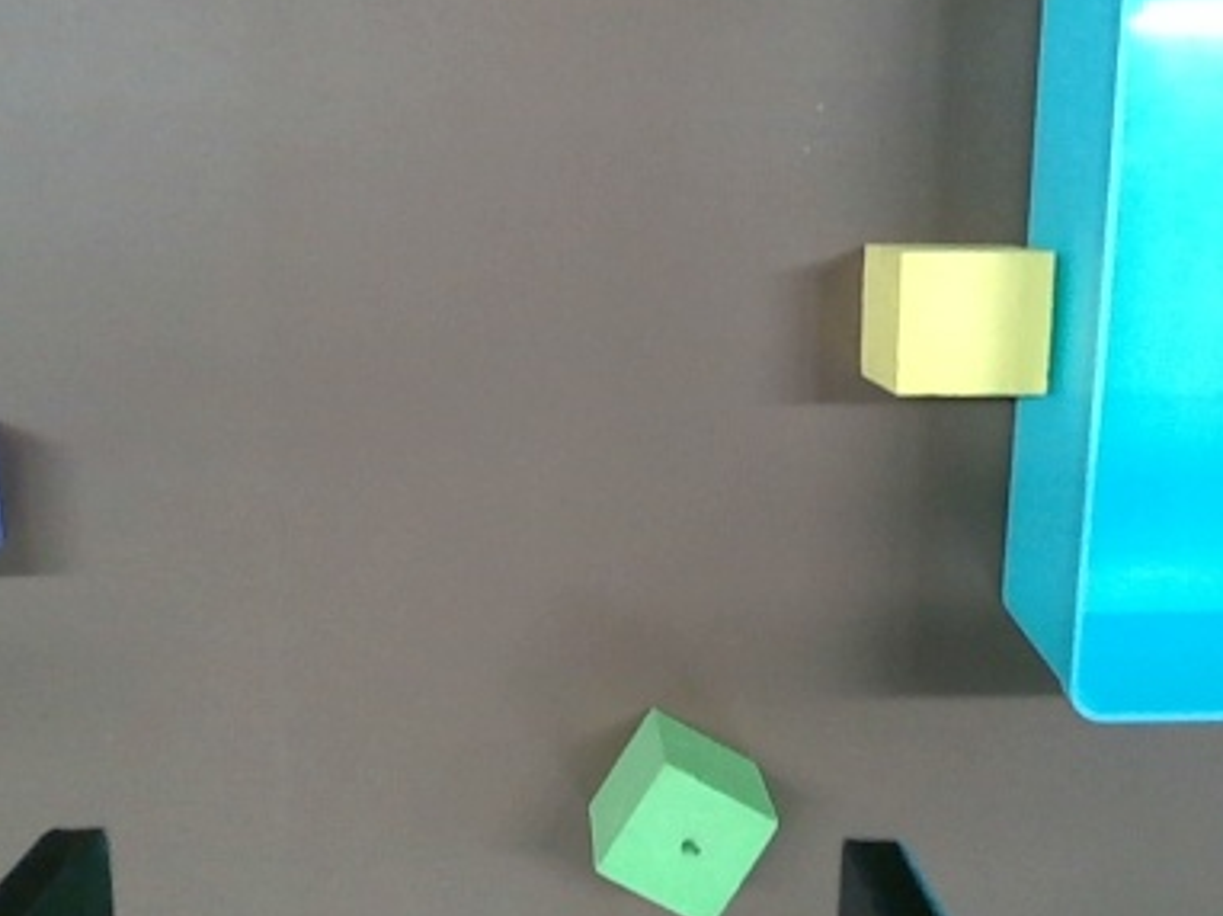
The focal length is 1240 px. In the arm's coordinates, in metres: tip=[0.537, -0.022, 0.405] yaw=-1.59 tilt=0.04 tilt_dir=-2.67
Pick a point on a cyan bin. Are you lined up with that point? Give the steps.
Cyan bin: at (1074, 283)
Going straight down, the gripper lands at: (518, 409)
Offset right in the picture ≈ 0.225 m
Offset up in the picture ≈ 0.058 m
Picture right, in the arm's axes = (cos(yaw), sin(yaw)) = (cos(-1.59), sin(-1.59)) = (-0.019, -1.000)
Picture up, in the arm's axes = (-sin(yaw), cos(yaw)) = (1.000, -0.019)
Move = offset right × picture right + offset up × picture up = 0.225 × (-0.019, -1.000) + 0.058 × (1.000, -0.019) = (0.054, -0.226) m
Target = tip + move = (0.537, -0.022) + (0.054, -0.226) = (0.591, -0.248) m
Length of the move = √(0.054² + (-0.226)²) = 0.232 m
Lined up (within 0.02 m)? 0.232 ≥ 0.02, so no
